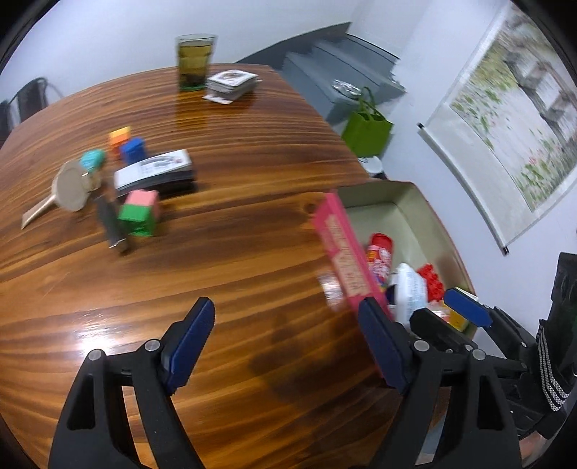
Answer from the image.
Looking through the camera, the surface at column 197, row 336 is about 8.7 cm away.
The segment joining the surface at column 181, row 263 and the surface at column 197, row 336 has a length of 13.9 cm.
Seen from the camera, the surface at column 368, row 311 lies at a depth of 9.8 cm.
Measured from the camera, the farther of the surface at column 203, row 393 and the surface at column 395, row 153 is the surface at column 395, row 153.
